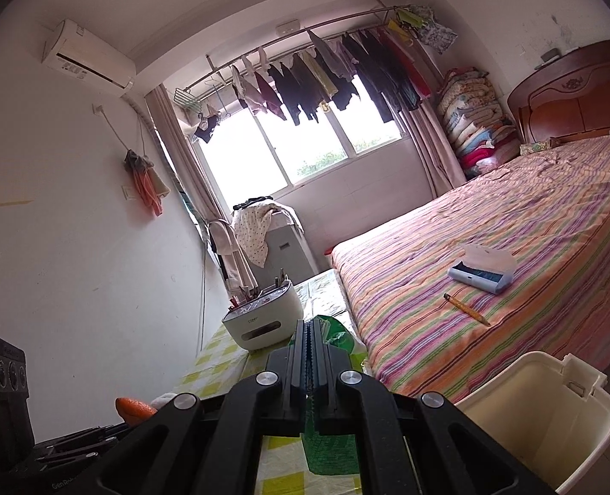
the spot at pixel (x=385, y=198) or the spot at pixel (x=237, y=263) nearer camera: the spot at pixel (x=237, y=263)
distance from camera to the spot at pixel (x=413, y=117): 2.44m
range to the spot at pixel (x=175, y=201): 1.64m
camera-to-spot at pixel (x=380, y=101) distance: 2.29m
